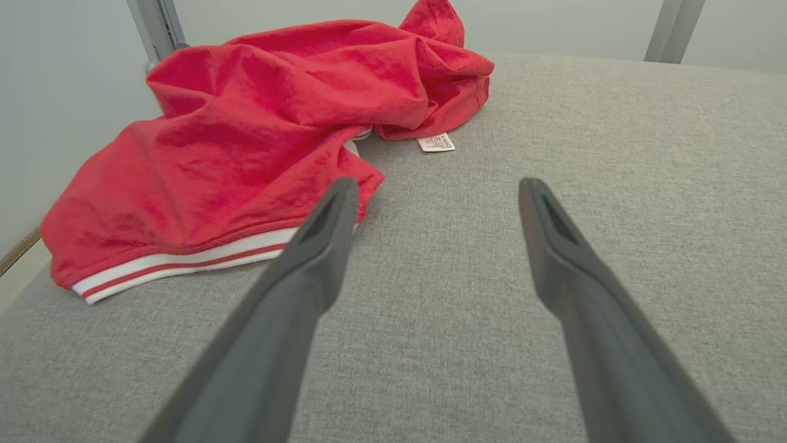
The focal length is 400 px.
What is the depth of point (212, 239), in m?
0.22
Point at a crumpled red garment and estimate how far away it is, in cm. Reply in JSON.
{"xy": [252, 139], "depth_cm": 23.7}
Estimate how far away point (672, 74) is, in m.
0.45
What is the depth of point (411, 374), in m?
0.20
